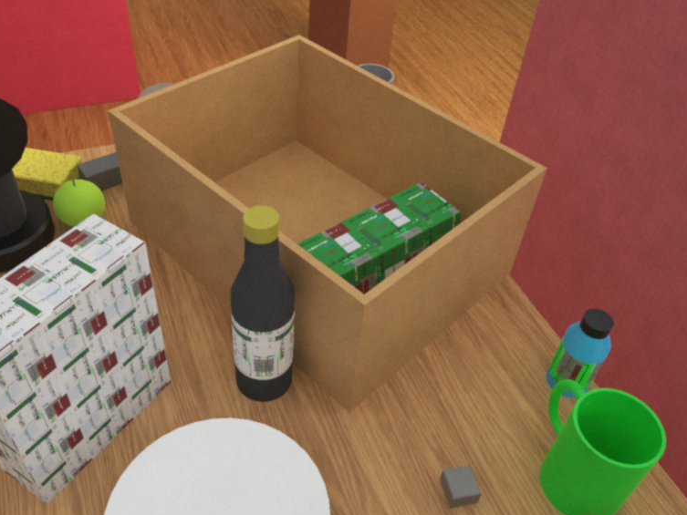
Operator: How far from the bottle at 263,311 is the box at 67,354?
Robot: Around 6.5 inches.
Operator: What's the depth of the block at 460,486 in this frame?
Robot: Around 24.8 inches.
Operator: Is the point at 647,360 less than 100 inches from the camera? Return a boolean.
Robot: True
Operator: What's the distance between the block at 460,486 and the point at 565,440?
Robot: Around 4.2 inches.
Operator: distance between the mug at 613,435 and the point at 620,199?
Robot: Around 20.9 inches.
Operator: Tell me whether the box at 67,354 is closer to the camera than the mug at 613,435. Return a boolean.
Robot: True
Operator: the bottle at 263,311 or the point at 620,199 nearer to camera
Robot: The bottle at 263,311.
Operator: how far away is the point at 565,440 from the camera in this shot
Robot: Around 23.8 inches.
